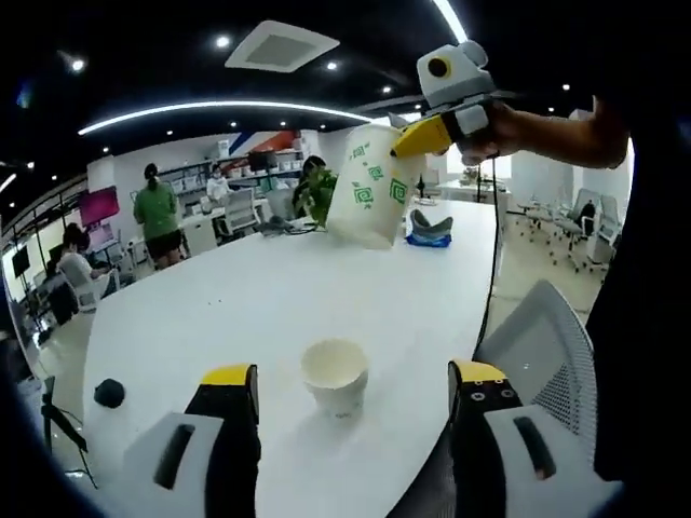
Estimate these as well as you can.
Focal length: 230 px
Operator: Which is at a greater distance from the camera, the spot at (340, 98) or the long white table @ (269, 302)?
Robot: It's the spot at (340, 98).
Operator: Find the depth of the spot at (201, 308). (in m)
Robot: That's 0.52 m.
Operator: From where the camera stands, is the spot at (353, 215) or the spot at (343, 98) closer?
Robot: The spot at (353, 215) is closer.
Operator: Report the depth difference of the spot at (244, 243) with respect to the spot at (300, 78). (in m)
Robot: Approximately -2.02 m.
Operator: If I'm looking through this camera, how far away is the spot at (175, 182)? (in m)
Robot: Depth: 3.58 m.
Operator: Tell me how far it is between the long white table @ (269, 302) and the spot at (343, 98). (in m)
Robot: The distance is about 5.39 m.
